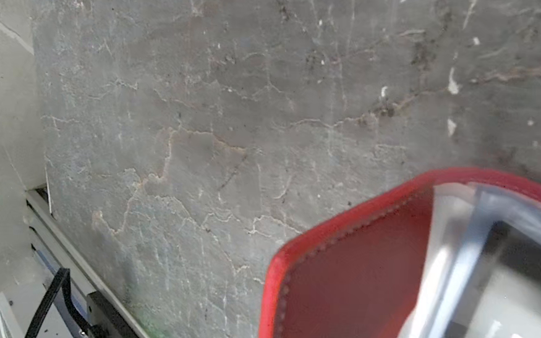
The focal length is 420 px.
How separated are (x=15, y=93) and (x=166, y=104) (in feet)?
1.22

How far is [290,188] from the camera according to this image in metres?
0.20

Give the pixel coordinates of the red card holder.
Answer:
[349, 310]

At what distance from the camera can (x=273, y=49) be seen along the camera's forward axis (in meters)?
0.20

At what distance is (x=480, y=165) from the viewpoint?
0.12 meters

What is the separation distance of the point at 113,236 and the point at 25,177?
0.28 metres

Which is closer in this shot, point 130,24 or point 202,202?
point 202,202

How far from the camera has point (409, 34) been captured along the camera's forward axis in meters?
0.14

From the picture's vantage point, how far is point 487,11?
0.382ft

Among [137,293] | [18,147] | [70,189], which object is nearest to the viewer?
[137,293]

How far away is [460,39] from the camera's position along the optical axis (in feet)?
0.41

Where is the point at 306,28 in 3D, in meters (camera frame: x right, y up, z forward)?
(0.016, 0.056, 0.178)

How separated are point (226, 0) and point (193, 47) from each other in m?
0.04

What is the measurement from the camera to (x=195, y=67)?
0.824 feet

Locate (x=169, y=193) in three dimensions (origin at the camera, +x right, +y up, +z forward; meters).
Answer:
(-0.064, -0.016, 0.302)

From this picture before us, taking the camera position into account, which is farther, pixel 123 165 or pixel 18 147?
pixel 18 147

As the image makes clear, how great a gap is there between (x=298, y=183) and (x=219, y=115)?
67 millimetres

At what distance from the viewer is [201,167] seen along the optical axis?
0.866 feet
